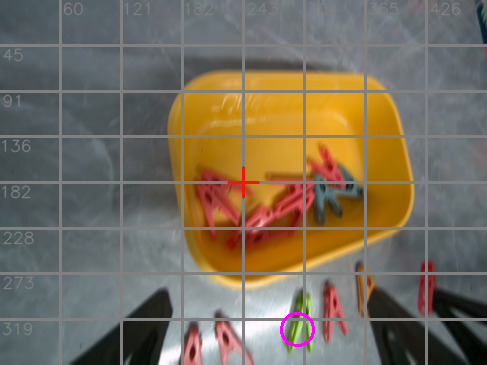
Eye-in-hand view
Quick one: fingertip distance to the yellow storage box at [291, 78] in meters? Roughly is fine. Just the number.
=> 0.17
